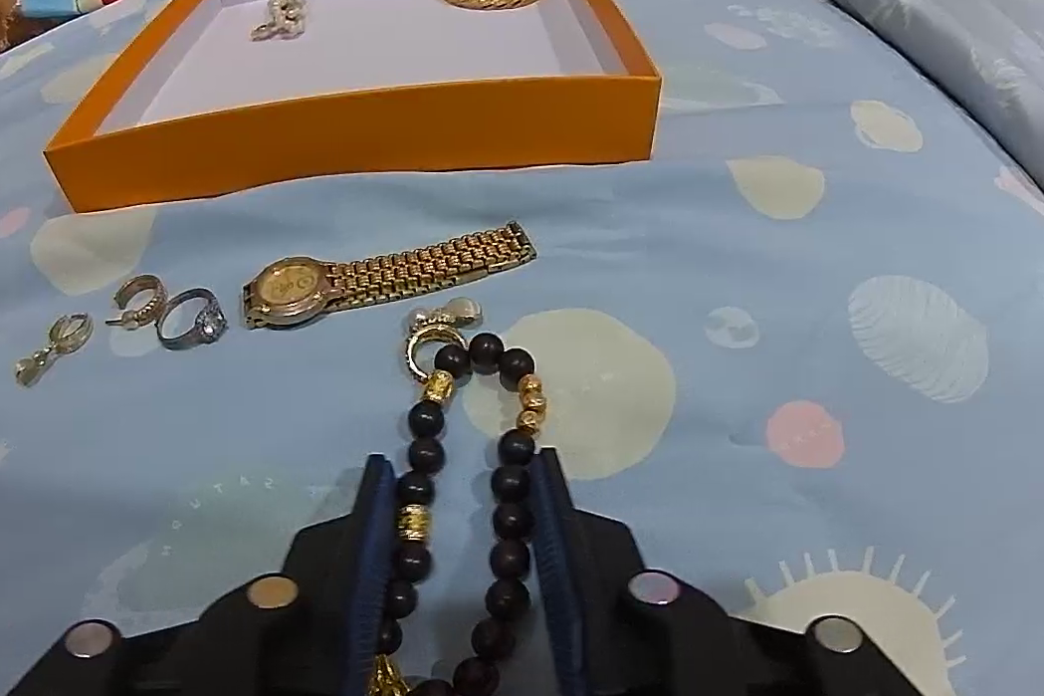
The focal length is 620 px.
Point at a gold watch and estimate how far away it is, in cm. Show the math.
Location: (361, 278)
Opposite edges: (242, 304), (526, 234)
Span in pixels = sqrt((526 - 242)^2 + (304 - 234)^2) = 292 px
Real span ≈ 8.0 cm
Depth = focal length * real span / span in pixels = 620 * 8.0 / 292 = 17.0 cm
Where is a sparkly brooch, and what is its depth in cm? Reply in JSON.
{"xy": [284, 11], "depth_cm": 28.5}
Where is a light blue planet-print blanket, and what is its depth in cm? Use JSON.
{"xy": [859, 352], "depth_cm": 13.7}
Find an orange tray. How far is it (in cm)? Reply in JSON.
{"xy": [361, 133], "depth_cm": 17.8}
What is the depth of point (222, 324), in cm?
15.9
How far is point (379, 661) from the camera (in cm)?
10.1
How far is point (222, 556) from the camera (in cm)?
11.8
